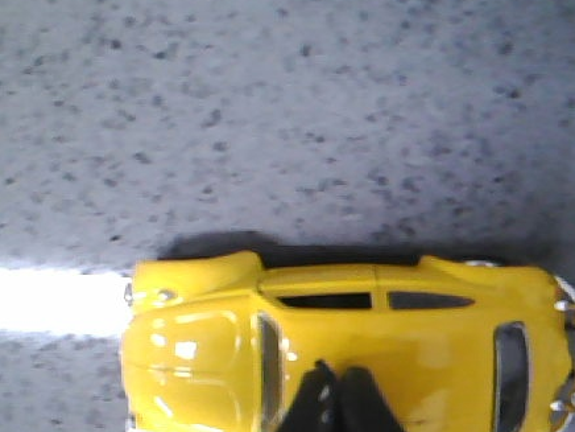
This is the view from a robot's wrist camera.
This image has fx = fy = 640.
quick q: point column 9, row 206 under 10 cm from the cam? Return a boolean.
False
camera to point column 354, row 275 distance pls
Roughly 13.9 cm.
i need the depth for point column 336, row 295
13.6 cm.
Would you say point column 50, row 193 lies more than 7.2 cm from where the camera is? Return a boolean.
True
How far apart are point column 336, row 295 and point column 296, row 105 in real space, point to point?
5.1 cm or so.
Point column 296, row 105: more than 9 cm from the lens or not? Return a boolean.
True
Guess how far point column 110, row 99 is from the lens.
Looks like 16.4 cm.
How far does the camera sit from point column 541, row 250?
It's 15.9 cm away.
